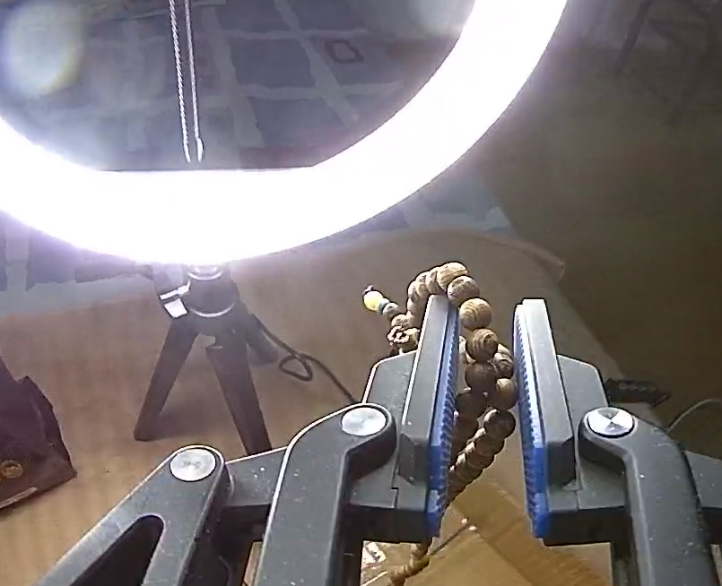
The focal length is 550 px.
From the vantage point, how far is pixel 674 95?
1.60m

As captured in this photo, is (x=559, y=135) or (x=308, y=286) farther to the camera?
(x=559, y=135)

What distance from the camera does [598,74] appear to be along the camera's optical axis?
5.475 ft

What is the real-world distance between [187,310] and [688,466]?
23.7 centimetres

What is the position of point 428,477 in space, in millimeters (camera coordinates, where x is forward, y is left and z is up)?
(80, -9, -28)

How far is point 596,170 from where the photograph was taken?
1.30 metres

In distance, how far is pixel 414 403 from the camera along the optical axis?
3.60 inches

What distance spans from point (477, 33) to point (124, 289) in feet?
1.34

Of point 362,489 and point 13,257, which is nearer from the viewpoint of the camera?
point 362,489

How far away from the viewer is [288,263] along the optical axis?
1.702ft

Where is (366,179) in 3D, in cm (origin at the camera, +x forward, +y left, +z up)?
(20.9, -0.2, 4.3)

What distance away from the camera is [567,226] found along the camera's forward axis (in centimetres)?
115.0

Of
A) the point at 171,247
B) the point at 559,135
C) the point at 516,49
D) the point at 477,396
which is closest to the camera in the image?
the point at 477,396

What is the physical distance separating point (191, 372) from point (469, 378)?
1.175 feet

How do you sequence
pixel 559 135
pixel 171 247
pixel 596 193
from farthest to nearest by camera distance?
1. pixel 559 135
2. pixel 596 193
3. pixel 171 247

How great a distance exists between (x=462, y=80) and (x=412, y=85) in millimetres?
18

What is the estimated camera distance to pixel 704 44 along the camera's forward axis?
4.570ft

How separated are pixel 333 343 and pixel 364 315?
4.2cm

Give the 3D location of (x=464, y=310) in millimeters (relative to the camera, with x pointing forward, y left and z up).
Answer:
(119, -22, -4)

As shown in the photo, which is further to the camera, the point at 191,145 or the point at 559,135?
the point at 559,135

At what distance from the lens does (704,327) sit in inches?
38.65

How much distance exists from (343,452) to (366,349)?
0.39 metres

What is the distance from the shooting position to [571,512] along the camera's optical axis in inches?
2.76
